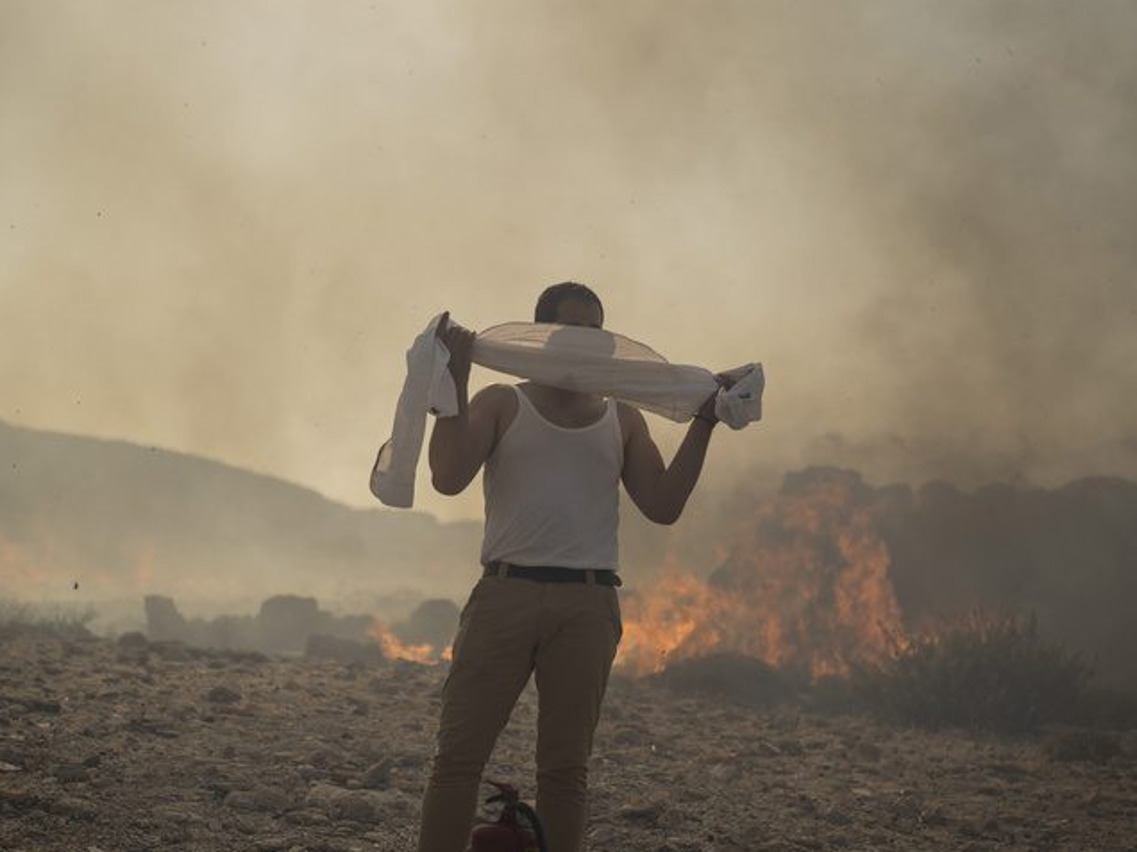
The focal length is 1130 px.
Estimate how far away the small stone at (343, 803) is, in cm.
625.0
